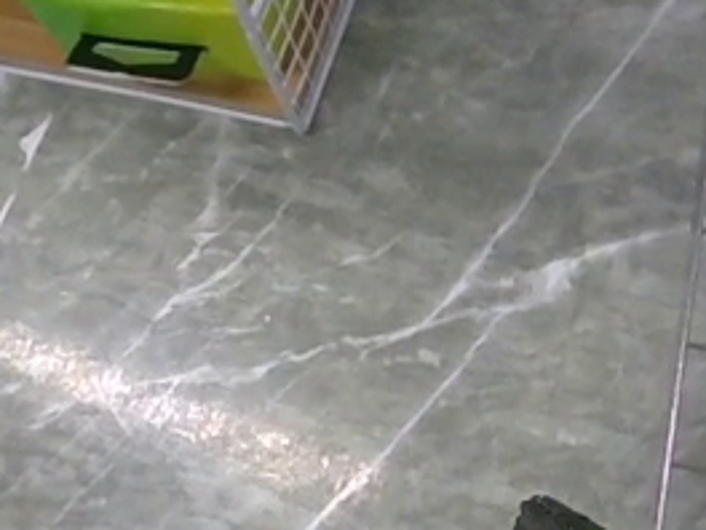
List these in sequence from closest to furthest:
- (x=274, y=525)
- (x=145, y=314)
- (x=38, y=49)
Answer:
(x=274, y=525) < (x=145, y=314) < (x=38, y=49)

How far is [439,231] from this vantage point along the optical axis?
1.374 ft

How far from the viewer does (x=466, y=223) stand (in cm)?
41.8

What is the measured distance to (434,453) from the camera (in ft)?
1.279

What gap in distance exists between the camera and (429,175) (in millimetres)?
428

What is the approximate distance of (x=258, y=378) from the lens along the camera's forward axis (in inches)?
16.19

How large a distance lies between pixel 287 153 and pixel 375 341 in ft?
0.293

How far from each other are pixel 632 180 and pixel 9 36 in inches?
10.80

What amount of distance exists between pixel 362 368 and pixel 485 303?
0.052m

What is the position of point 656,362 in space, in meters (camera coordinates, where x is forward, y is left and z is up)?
(0.388, -0.108, -0.036)

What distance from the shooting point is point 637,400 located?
0.385 meters

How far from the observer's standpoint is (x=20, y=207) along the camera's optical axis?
1.497ft

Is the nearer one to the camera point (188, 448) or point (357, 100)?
point (188, 448)

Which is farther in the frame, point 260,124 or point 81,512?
point 260,124

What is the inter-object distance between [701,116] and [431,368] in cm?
13.8

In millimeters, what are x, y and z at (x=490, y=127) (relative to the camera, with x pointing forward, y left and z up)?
(430, -53, 53)

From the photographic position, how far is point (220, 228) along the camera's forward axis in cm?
43.6

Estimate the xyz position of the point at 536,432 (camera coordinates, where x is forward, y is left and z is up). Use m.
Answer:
(0.387, -0.066, -0.061)

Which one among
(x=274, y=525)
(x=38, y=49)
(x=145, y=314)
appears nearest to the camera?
(x=274, y=525)

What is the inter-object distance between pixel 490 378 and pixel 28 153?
22.7cm

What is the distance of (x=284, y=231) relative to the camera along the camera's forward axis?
430 millimetres

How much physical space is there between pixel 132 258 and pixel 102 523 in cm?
11.1

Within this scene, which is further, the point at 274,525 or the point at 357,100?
the point at 357,100
